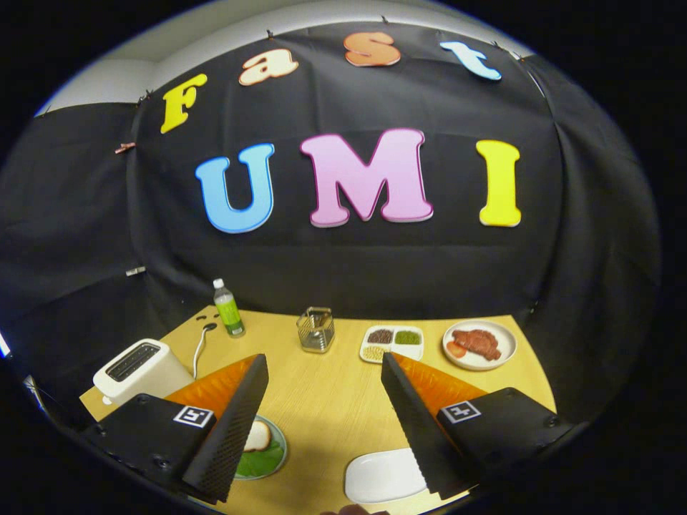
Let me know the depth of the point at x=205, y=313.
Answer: That's 81.8 centimeters.
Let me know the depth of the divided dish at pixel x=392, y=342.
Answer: That's 54.9 centimeters.
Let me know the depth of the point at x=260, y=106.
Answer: That's 60.3 centimeters.
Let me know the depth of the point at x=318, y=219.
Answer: That's 69.5 centimeters.
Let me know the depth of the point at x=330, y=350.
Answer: That's 57.4 centimeters.
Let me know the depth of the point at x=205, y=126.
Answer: That's 65.5 centimeters.
